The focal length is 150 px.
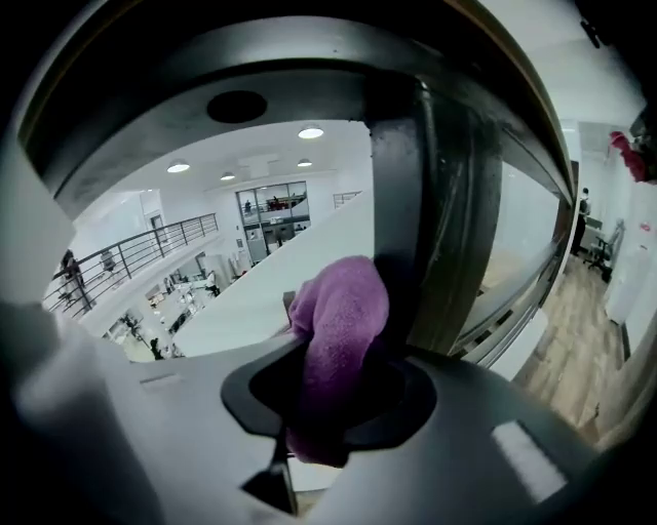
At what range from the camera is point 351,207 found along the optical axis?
1555 millimetres

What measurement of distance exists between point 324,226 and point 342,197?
15.920ft

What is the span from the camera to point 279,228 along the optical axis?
7.402 metres

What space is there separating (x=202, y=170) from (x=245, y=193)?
7.262ft

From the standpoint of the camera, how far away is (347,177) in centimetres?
522.1

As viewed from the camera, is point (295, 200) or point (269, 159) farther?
point (295, 200)

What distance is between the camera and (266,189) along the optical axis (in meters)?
6.646

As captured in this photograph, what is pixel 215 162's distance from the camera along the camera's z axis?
15.300 ft

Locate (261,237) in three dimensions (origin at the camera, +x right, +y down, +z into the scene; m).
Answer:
(-3.642, -1.140, 7.341)

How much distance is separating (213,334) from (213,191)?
6.828 metres

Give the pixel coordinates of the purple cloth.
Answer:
(336,329)

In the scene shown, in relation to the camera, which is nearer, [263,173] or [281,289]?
[281,289]

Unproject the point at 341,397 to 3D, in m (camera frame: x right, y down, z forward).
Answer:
(0.005, 0.090, 0.080)

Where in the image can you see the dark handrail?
[127, 269]

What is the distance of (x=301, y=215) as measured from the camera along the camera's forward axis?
7.422 metres

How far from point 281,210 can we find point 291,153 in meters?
2.715

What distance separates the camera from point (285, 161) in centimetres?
572.1

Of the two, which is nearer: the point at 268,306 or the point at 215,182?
the point at 268,306

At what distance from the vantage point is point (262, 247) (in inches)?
296.27
